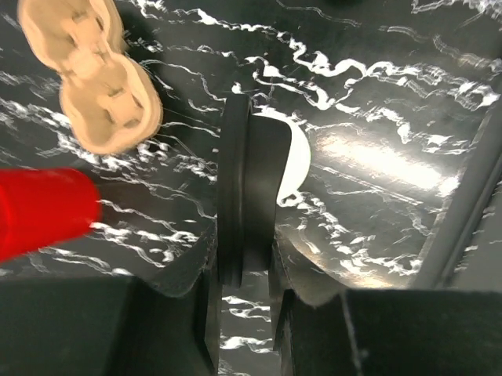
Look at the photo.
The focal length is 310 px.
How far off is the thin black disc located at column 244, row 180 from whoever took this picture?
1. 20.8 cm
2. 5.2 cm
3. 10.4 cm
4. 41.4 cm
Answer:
3
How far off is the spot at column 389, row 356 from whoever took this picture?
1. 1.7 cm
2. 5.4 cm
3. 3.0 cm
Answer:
3
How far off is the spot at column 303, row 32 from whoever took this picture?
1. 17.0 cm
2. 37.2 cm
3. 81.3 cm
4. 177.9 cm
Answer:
2
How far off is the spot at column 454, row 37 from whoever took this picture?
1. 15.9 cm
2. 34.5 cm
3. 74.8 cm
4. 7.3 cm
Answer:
2
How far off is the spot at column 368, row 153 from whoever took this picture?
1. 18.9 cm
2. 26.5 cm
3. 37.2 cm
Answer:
3
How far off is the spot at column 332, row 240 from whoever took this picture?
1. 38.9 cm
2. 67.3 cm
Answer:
1
